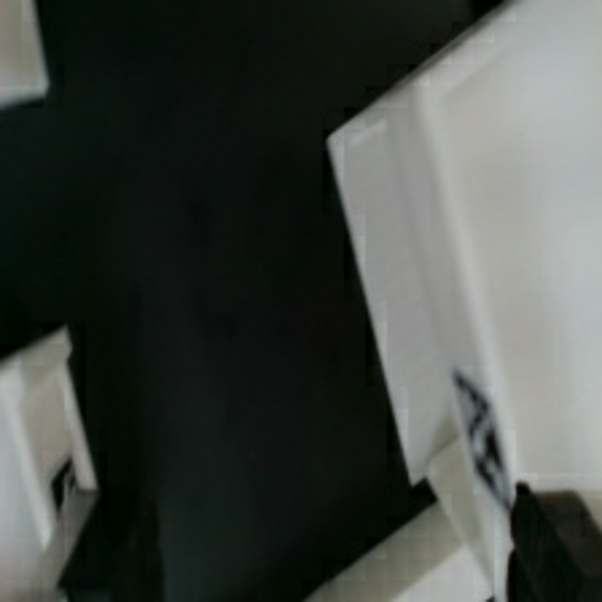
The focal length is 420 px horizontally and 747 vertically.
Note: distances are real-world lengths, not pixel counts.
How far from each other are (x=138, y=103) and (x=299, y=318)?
0.096m

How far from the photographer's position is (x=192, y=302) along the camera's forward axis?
0.210 m

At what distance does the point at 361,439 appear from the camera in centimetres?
22.5

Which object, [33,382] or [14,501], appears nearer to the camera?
[33,382]

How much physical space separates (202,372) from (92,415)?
0.054 meters

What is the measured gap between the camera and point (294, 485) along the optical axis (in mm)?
223

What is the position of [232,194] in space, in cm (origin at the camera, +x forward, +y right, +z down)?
(20.8, -3.6, -2.8)

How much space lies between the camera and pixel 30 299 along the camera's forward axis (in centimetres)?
20.1

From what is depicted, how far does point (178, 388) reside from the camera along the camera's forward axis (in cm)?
21.2

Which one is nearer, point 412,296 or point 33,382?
point 33,382

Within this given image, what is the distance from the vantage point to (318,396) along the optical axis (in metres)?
0.221

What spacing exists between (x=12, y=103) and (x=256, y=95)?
4.38 inches

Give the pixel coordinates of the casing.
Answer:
(458, 270)

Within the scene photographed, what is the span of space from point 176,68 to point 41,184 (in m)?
0.069

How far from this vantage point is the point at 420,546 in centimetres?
21.8

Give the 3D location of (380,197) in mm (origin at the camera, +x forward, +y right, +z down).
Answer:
(216, 38, -28)

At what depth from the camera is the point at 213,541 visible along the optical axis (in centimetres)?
22.1

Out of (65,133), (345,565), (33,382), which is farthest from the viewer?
(345,565)
